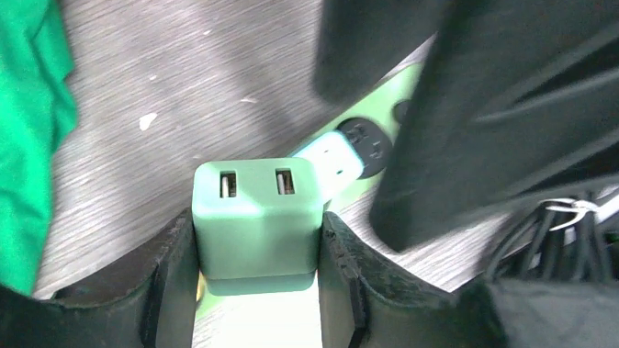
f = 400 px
Q: Before the grasp: does the teal USB plug at 255,195 fit within a 2 centimetres grip aperture?
A: no
Q: Depth reading at the teal USB plug at 255,195? Write numbers in words.
A: twelve centimetres
